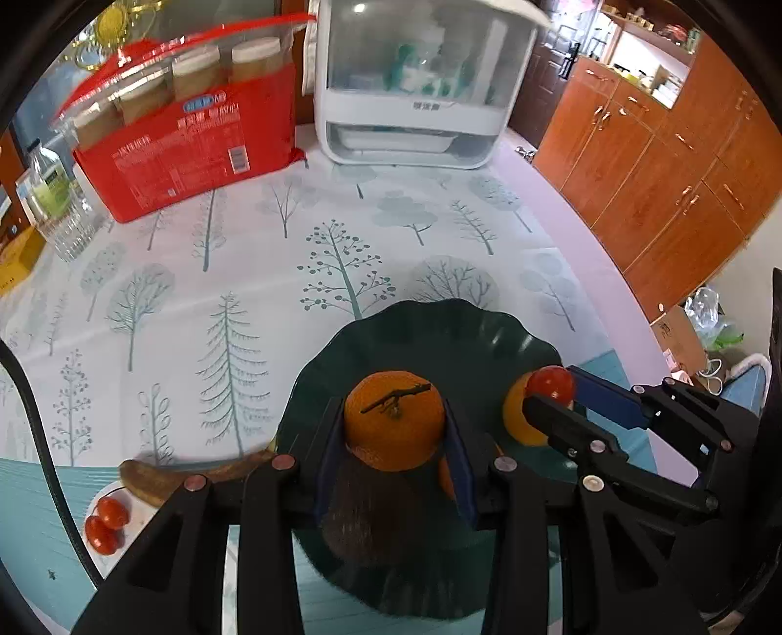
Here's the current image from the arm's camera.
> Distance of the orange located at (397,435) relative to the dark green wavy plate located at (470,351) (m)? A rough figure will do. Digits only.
0.15
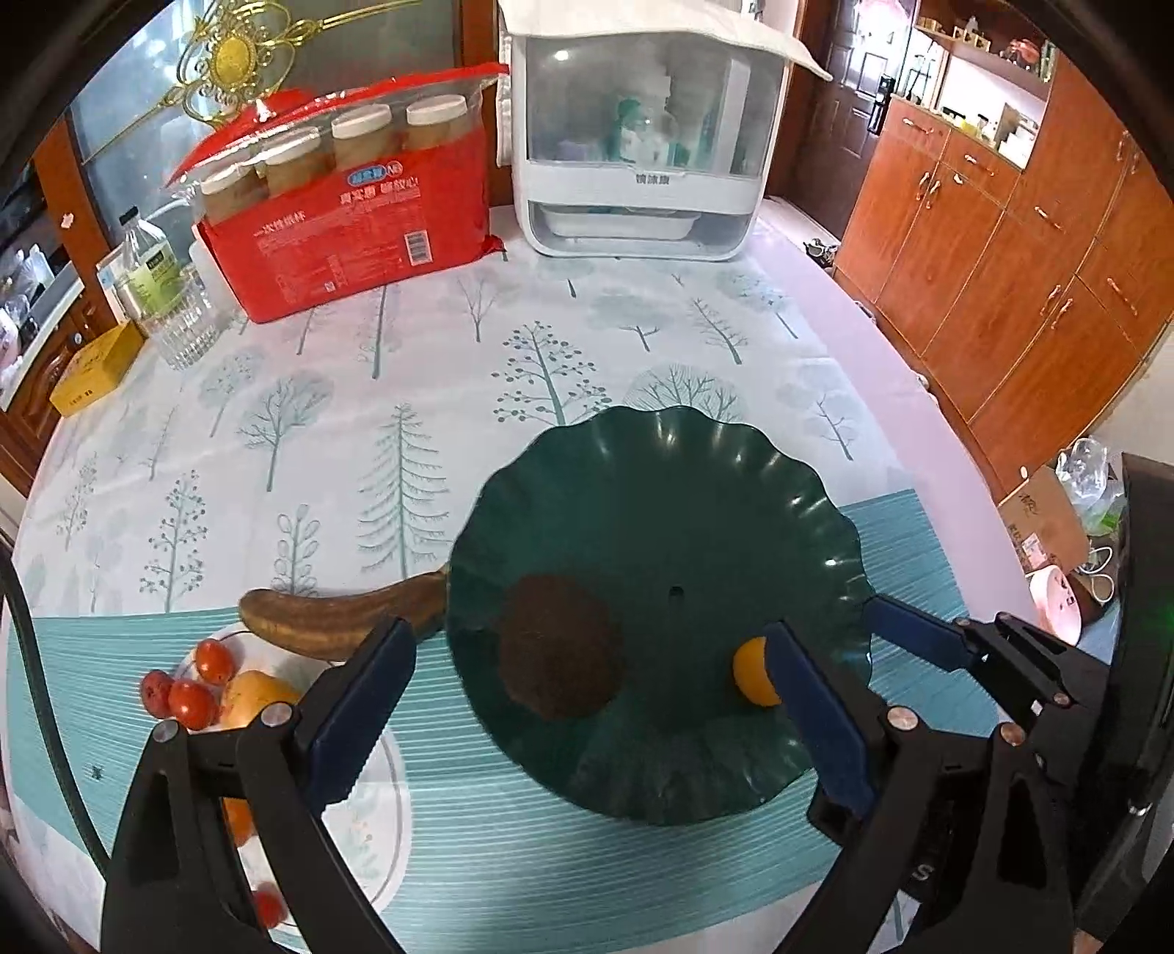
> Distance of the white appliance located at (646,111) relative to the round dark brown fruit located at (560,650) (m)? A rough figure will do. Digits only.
0.44
